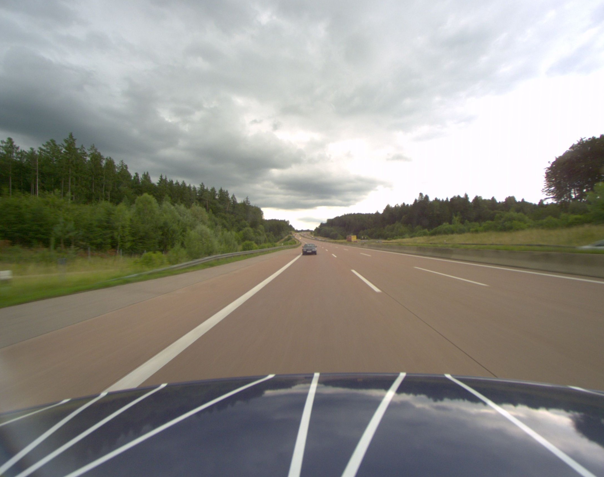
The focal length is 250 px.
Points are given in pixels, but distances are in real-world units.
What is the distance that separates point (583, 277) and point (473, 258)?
7.04 m

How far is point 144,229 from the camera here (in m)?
45.1

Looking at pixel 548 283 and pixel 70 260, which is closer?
pixel 548 283

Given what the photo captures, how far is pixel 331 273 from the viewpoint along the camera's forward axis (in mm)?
13024

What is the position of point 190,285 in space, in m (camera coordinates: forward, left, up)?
(11.08, 4.69, -1.99)

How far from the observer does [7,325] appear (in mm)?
6256

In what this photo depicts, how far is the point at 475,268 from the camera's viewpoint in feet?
42.6

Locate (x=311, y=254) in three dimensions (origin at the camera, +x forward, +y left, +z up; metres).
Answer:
(32.91, -1.31, -2.05)

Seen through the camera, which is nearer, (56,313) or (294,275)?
(56,313)

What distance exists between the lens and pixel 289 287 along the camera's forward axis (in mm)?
9568

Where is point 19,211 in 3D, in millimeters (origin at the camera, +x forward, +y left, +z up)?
(30411, 31108, 2958)

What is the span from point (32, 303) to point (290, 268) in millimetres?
10964

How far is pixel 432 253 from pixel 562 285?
14175mm

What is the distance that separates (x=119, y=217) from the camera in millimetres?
39524

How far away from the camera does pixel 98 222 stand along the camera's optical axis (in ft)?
124

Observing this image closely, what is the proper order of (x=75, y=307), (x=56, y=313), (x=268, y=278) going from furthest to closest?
(x=268, y=278) > (x=75, y=307) > (x=56, y=313)

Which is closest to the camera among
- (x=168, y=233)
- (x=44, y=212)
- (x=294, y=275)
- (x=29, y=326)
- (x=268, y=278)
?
(x=29, y=326)

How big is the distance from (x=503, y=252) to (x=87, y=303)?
18.5 m

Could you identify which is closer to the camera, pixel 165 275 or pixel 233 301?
pixel 233 301

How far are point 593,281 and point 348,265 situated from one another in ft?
37.2

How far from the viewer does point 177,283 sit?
1181 centimetres

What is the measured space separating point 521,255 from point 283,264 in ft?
47.5

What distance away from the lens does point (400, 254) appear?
26.5 m
